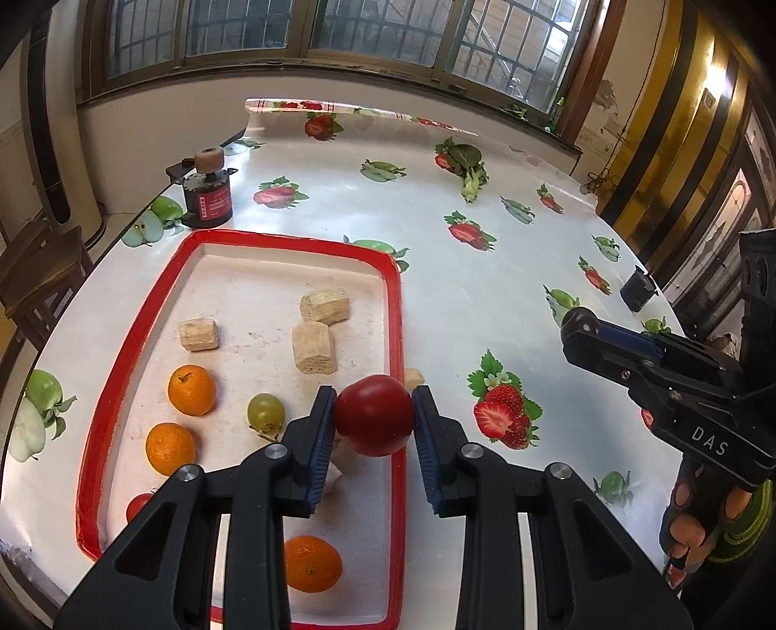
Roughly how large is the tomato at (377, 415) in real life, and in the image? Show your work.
Real size ≈ 3.0 cm
Opposite edges: (340, 434), (410, 399)
Size in the image = √((410 - 340)² + (434 - 399)²) = 78 px
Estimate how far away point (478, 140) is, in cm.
51.3
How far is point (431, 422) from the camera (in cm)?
9.3
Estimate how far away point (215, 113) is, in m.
1.01
